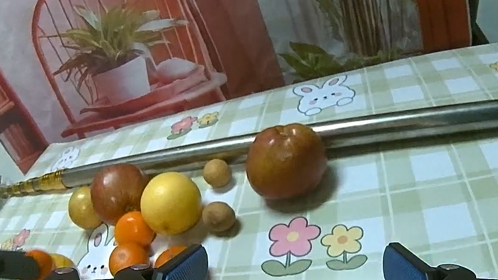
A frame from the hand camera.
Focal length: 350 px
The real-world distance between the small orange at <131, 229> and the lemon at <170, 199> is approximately five centimetres.
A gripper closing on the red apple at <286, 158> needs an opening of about seven centimetres.
